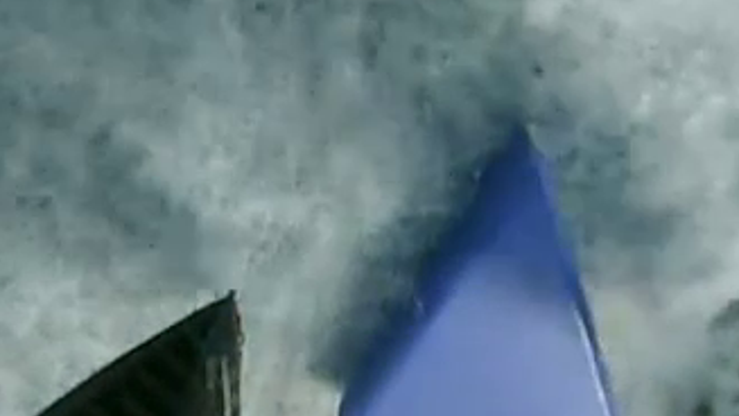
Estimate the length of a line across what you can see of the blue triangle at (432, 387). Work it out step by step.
Actual size ~ 3.3 cm
Edges: (341, 414), (597, 340)
Size in the image = sqrt((597 - 341)**2 + (414 - 340)**2) = 266 px
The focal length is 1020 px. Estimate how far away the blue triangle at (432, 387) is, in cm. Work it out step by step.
Depth = focal length * actual size / size in the image = 1020 * 3.3 / 266 = 12.7 cm
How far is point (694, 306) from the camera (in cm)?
12.8
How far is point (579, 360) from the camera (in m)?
0.12
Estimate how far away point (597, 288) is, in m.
0.13
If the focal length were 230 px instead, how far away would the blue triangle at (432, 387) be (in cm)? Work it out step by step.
Depth = focal length * actual size / size in the image = 230 * 3.3 / 266 = 2.9 cm
